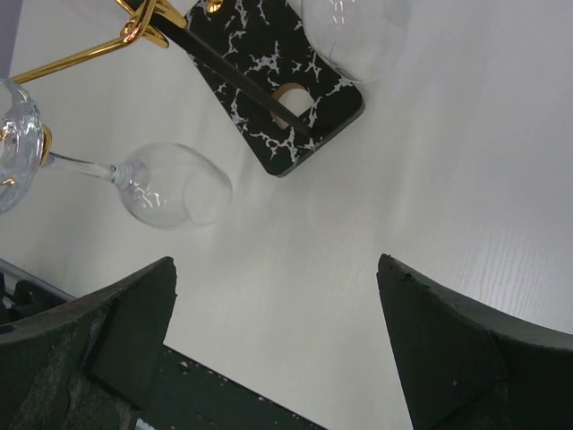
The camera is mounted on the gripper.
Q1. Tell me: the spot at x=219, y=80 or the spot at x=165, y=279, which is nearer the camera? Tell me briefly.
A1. The spot at x=165, y=279 is nearer.

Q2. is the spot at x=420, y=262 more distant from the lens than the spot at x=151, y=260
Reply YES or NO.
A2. NO

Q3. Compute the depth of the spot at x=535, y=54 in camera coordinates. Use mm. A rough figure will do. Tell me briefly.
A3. 338mm, roughly.

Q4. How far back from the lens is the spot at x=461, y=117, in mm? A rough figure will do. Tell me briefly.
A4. About 361mm.

